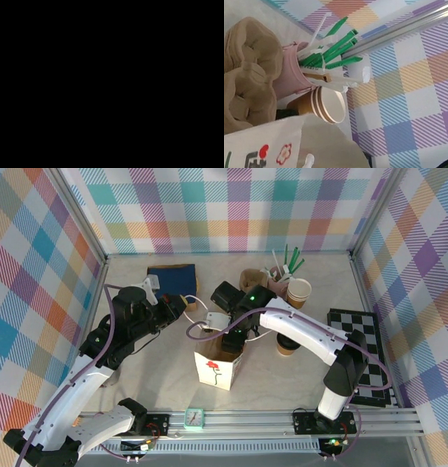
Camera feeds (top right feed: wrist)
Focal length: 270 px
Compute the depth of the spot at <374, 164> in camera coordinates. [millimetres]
861 mm
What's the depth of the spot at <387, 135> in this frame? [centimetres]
87.0 cm
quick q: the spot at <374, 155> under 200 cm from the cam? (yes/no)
yes
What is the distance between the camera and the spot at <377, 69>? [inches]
37.7 in
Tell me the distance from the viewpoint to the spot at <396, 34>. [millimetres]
928 mm
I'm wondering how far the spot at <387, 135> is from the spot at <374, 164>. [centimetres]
10.0 cm
